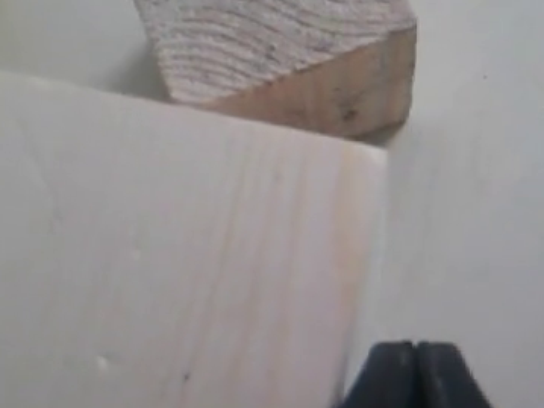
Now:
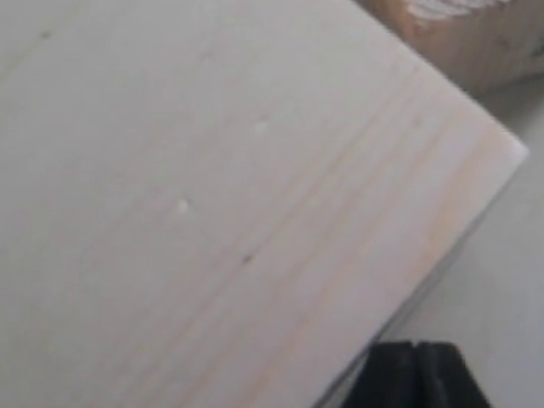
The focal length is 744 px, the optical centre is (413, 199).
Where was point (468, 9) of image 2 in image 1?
[234, 90]
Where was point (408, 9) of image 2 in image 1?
[172, 95]
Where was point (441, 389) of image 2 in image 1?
on the gripper
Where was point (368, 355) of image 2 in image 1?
on the gripper
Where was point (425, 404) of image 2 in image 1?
on the gripper
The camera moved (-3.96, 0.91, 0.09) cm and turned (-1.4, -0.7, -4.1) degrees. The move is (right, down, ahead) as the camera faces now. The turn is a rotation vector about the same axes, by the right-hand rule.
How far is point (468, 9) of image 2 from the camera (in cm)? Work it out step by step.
In image 1: (234, 90)
Lens distortion: small
Corrected for the turn = (234, 90) rotated by (1.4, 0.7, 4.1) degrees = (252, 59)
Parallax in x = 252 − 468 = -216 px
Pixels from centre = 252 − 413 = -161 px
Depth = (focal length × move right − pixels from centre × move ahead) / parallax = (744 × (-3.96) − (-161) × 0.09) / (-216) = (-2946.24 − (-14.49)) / (-216) = -2931.75 / (-216) = 13.6 cm
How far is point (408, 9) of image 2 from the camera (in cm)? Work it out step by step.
In image 1: (172, 95)
Lens distortion: small
Corrected for the turn = (172, 95) rotated by (1.4, 0.7, 4.1) degrees = (190, 60)
Parallax in x = 190 − 408 = -218 px
Pixels from centre = 190 − 413 = -223 px
Depth = (focal length × move right − pixels from centre × move ahead) / parallax = (744 × (-3.96) − (-223) × 0.09) / (-218) = (-2946.24 − (-20.07)) / (-218) = -2926.17 / (-218) = 13.4 cm
